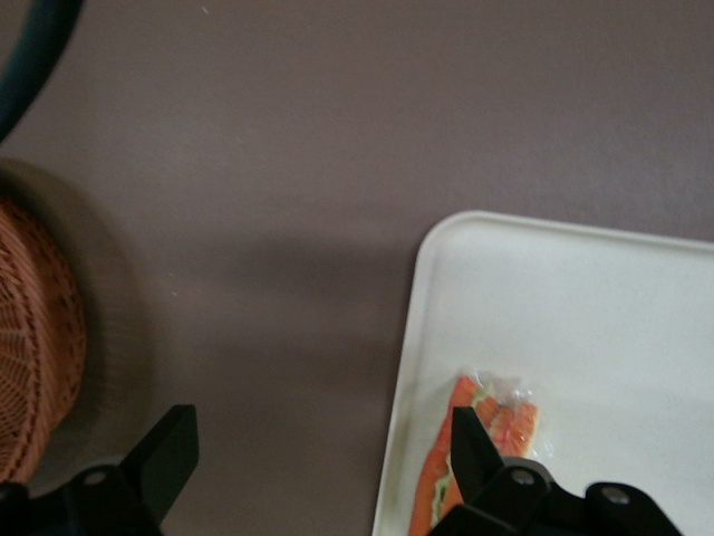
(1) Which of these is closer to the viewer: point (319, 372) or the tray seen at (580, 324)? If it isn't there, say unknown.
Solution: the tray seen at (580, 324)
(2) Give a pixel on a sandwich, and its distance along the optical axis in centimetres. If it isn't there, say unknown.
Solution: (518, 431), 23.9 cm
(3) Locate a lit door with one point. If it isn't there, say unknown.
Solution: unknown
